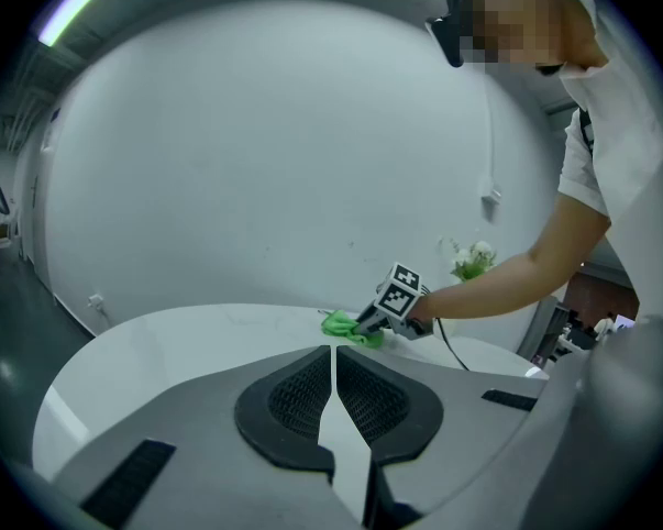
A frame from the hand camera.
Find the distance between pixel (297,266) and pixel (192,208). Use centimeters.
39.3 cm
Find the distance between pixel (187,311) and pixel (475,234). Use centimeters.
98.6 cm
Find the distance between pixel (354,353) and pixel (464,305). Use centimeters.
28.3 cm
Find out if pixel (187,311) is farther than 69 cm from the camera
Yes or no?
No
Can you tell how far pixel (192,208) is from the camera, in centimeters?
42.0 cm
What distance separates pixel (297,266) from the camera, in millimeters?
498 mm
